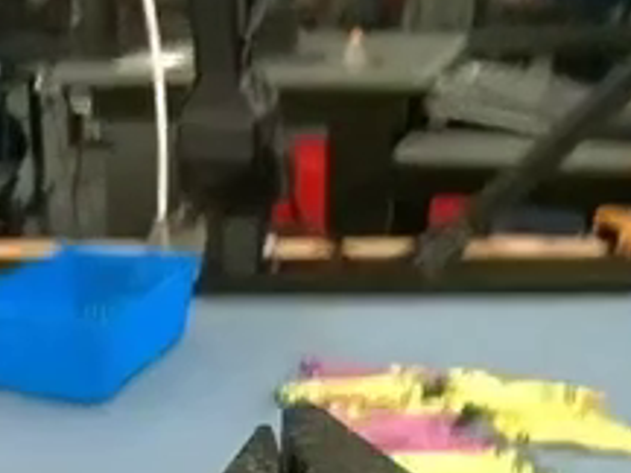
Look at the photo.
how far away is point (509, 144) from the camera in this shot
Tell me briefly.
110.7 cm.

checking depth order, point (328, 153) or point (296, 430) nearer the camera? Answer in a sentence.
Pretty sure it's point (296, 430).

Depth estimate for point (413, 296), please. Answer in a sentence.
I'd say 76.6 cm.

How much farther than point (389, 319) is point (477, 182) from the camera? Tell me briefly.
Around 36.2 cm, I think.

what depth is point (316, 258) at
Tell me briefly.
Around 81.4 cm.

